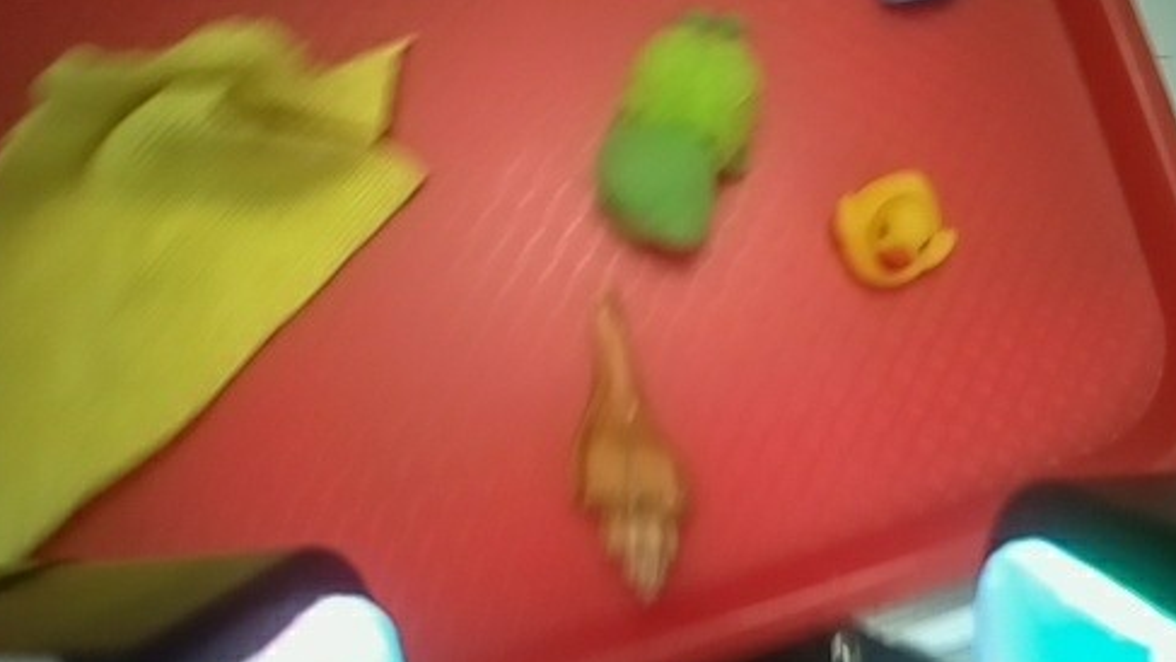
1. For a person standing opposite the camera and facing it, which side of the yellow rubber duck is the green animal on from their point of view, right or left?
Right.
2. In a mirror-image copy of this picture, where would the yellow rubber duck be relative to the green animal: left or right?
Left.
